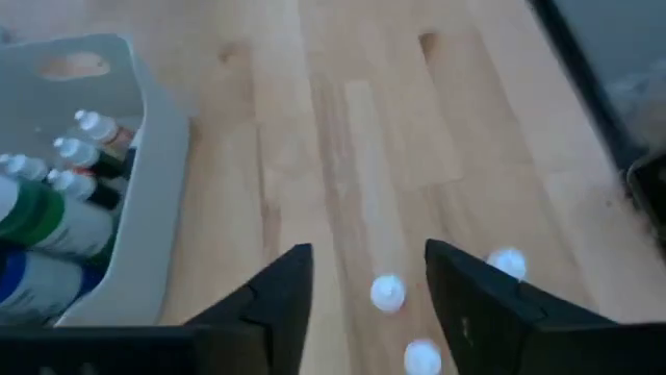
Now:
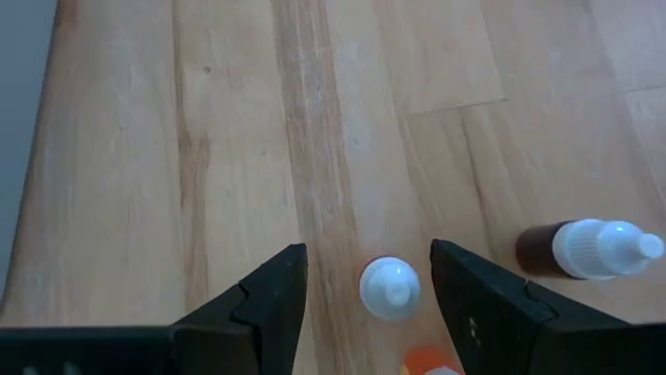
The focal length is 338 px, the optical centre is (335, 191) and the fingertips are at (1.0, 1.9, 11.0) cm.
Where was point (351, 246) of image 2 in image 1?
[370, 276]
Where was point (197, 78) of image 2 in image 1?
[271, 173]
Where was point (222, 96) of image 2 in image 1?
[287, 183]
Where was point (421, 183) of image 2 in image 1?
[412, 235]
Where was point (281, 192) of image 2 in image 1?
[324, 242]
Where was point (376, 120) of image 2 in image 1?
[382, 196]
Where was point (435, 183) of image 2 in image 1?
[421, 235]
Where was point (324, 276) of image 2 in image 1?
[352, 296]
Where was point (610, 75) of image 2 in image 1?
[533, 163]
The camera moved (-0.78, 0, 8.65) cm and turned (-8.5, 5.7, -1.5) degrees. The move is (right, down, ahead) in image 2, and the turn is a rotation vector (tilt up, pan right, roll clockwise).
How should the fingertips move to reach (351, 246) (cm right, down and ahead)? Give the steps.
Same point in image 1: (370, 276)
Lens distortion: small
Corrected for the turn = (370, 276) rotated by (8.5, -5.7, 1.5) degrees = (334, 224)
Parallax in y = 224 − 246 = -22 px
Pixels from centre = 224 − 191 = 33 px
Depth = (focal length × move down − pixels from centre × move ahead) / parallax = (338 × 0 − 33 × 8.65) / (-22) = (0 − 285.45) / (-22) = -285.45 / (-22) = 13.0 cm
Right of the camera = (x − centre x) × depth / focal length = (351 − 335) × 13.0 / 338 = 0.6 cm
Down from the camera = (y − centre y) × depth / focal length = (246 − 191) × 13.0 / 338 = 2.1 cm
Offset = (right, down, depth) − fingertips = (0.6, 2.1, 13.0) − (1.0, 1.9, 11.0) = (-0.4, 0.2, 2.0) cm
Between the fingers? no
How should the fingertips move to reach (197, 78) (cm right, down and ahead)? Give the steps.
Same point in image 1: (271, 173)
Lens distortion: small
Corrected for the turn = (271, 173) rotated by (8.5, -5.7, 1.5) degrees = (235, 119)
Parallax in y = 119 − 78 = 41 px
Pixels from centre = 119 − 191 = -72 px
Depth = (focal length × move down − pixels from centre × move ahead) / parallax = (338 × 0 − (-72) × 8.65) / 41 = (0 − (-622.8)) / 41 = 622.8 / 41 = 15.2 cm
Right of the camera = (x − centre x) × depth / focal length = (197 − 335) × 15.2 / 338 = -6.2 cm
Down from the camera = (y − centre y) × depth / focal length = (78 − 191) × 15.2 / 338 = -5.1 cm
Offset = (right, down, depth) − fingertips = (-6.2, -5.1, 15.2) − (1.0, 1.9, 11.0) = (-7.2, -7.0, 4.2) cm
Between the fingers? no
